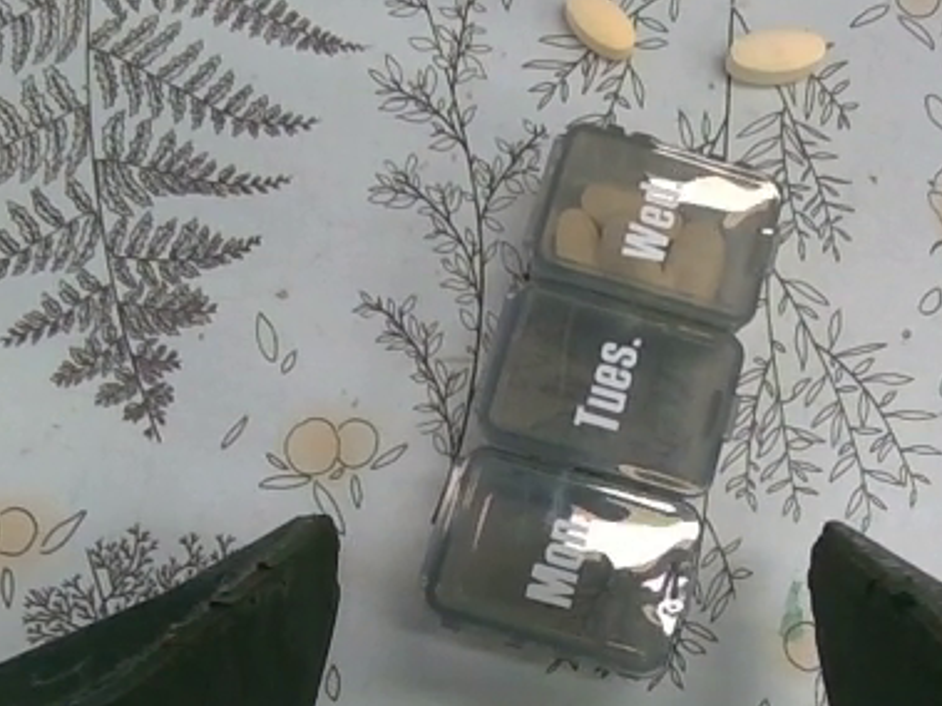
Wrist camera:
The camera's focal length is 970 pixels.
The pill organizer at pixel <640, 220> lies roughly 2 in from the fingertips.
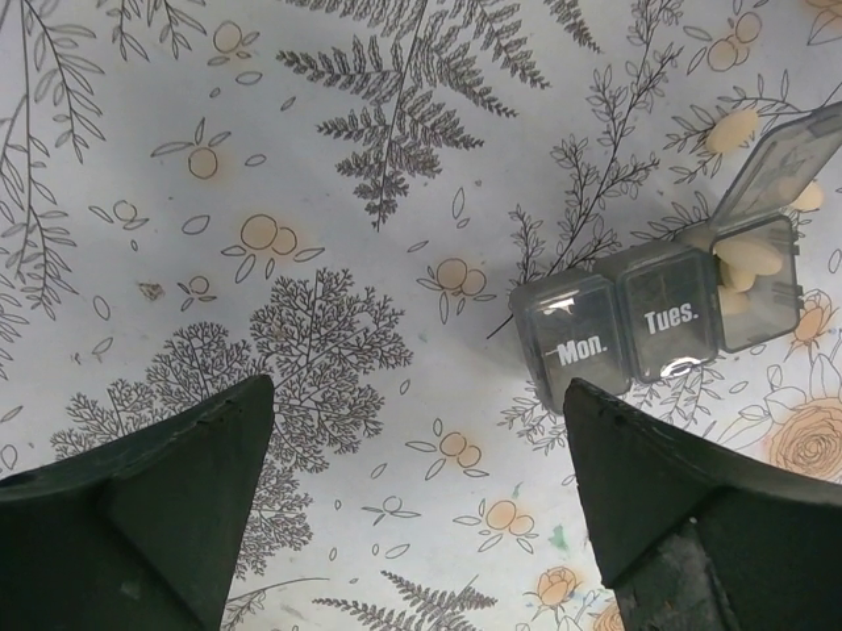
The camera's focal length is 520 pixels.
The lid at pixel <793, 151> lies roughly 4 in from the fingertips.
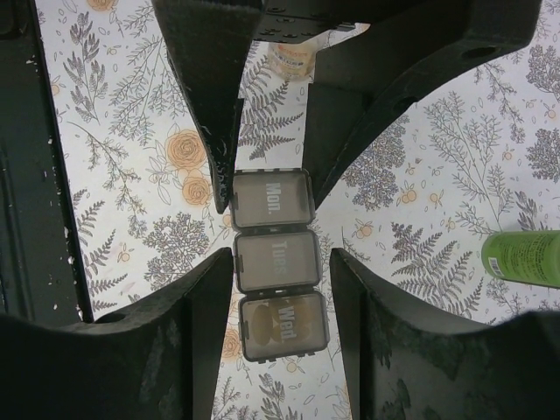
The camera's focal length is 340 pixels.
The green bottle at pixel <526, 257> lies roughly 10 in from the fingertips.
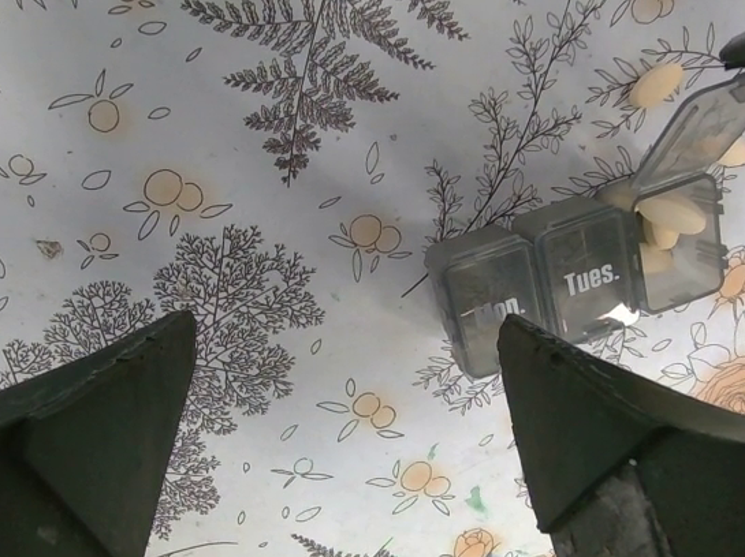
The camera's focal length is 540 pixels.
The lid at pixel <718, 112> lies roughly 4 in from the fingertips.
